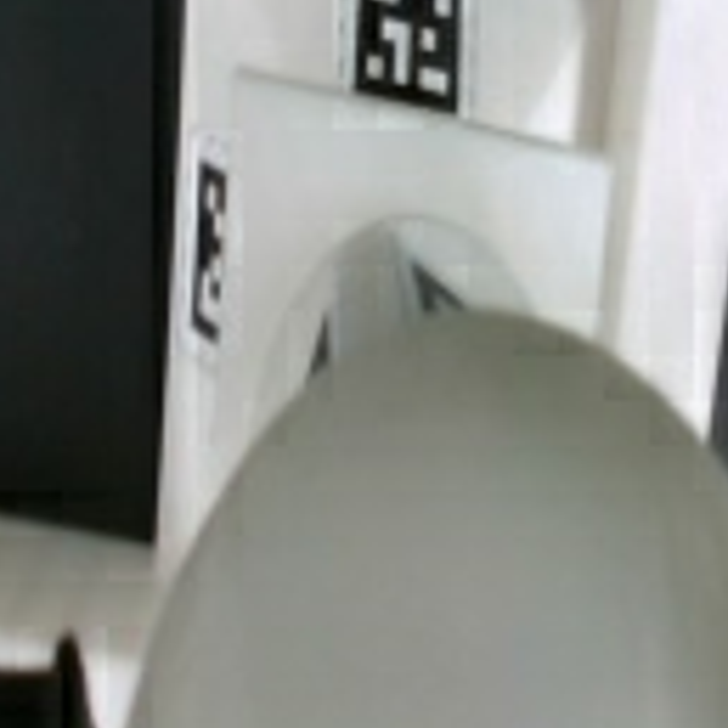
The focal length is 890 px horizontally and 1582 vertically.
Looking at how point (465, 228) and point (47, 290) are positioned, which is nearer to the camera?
point (465, 228)

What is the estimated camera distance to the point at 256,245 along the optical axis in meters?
0.128

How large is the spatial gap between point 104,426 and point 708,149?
12.9 centimetres

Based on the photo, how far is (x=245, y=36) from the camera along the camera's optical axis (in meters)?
0.171

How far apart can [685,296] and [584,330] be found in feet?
0.147

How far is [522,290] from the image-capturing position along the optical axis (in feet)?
0.425

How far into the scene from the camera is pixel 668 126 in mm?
160

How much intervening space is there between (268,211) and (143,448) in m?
0.083

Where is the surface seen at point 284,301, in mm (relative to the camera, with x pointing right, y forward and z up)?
(-11, 130, 5)

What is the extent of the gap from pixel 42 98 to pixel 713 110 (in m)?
0.133

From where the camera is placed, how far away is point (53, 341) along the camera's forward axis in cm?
19.5

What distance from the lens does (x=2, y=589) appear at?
18.0 centimetres

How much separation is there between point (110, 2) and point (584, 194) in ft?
0.339

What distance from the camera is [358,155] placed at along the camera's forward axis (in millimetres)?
126

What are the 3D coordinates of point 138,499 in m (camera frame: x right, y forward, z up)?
(-0.049, 0.201, -0.016)

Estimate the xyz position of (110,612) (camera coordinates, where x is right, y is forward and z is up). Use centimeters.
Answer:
(-4.9, 18.1, -2.7)

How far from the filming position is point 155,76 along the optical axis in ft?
0.609

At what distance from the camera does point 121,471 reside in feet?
0.656
